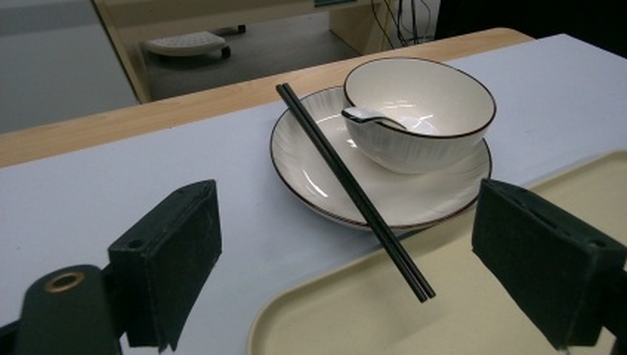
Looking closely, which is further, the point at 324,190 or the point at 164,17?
the point at 164,17

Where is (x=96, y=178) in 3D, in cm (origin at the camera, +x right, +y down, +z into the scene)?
(-19.1, 0.1, 28.2)

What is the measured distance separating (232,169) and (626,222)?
1.046ft

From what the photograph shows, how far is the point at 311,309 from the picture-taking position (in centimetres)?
19.6

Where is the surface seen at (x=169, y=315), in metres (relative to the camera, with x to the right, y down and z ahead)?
(-0.031, 0.030, 0.069)

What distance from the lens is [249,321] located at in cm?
19.5

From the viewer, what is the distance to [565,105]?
0.361 m

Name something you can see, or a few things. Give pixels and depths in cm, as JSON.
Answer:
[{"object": "chopsticks", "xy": [348, 184], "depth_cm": 22.5}]

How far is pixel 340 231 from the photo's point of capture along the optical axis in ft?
0.794

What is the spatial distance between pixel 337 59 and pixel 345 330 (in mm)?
1641

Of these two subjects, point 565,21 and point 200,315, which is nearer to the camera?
point 200,315

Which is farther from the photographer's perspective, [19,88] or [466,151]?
[19,88]

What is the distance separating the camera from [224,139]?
0.319 metres

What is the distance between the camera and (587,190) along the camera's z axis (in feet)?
0.878

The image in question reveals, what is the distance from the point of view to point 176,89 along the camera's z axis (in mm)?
1487

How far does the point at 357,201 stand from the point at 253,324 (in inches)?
3.85

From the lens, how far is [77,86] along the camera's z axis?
112.0cm

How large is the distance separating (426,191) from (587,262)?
20.1cm
